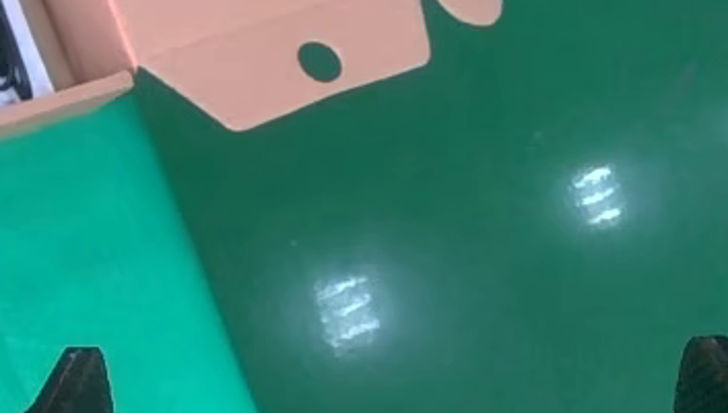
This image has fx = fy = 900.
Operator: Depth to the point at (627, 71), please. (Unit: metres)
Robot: It's about 0.742 metres away.
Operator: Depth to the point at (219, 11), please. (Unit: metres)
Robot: It's about 0.435 metres away.
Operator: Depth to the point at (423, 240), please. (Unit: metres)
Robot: It's about 0.572 metres away.
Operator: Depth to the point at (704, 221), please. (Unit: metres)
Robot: It's about 0.773 metres away.
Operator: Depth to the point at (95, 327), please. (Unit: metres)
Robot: It's about 0.428 metres away.
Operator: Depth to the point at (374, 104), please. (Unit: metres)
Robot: It's about 0.568 metres away.
